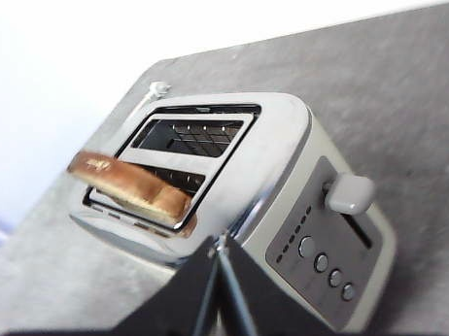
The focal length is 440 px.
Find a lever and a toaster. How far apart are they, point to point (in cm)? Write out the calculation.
Lever: at (351, 194), depth: about 27.9 cm
Toaster: at (266, 180), depth: about 26.8 cm
Difference across the image: about 5.6 cm
Depth difference = 27.9 - 26.8 = 1.1 cm
Distance = sqrt(difference across the image^2 + depth difference^2) = sqrt(5.6^2 + 1.1^2) = 5.7 cm
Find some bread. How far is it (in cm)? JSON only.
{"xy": [137, 189], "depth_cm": 29.1}
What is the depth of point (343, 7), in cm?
67.7
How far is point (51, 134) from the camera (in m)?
1.46
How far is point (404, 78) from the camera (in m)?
0.53
